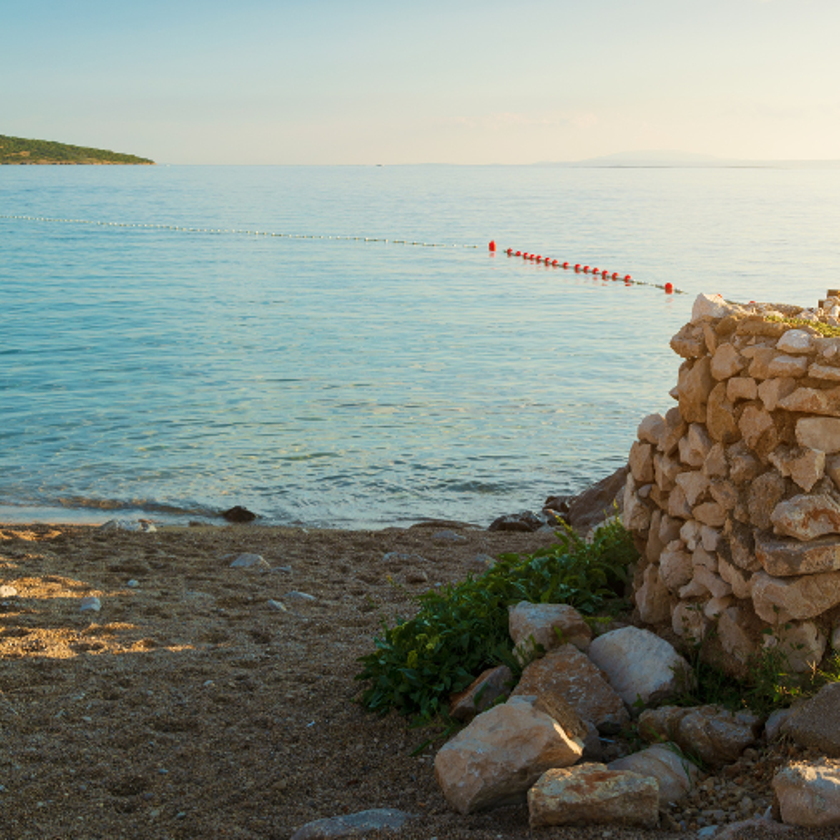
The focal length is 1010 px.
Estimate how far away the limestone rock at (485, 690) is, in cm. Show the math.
Edge pixels: (453, 718), (511, 670)
Actual span ≈ 42.7 cm
Apparent span = sqrt((511 - 453)^2 + (718 - 670)^2) = 75 px
Distance = focal length * actual span / apparent span = 1010 * 42.7 / 75 = 575.0 cm
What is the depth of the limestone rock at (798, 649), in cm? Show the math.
Edge pixels: (763, 646), (825, 646)
Actual span ≈ 31.5 cm
Apparent span = 825 - 763 = 62 px
Distance = focal length * actual span / apparent span = 1010 * 31.5 / 62 = 513.1 cm
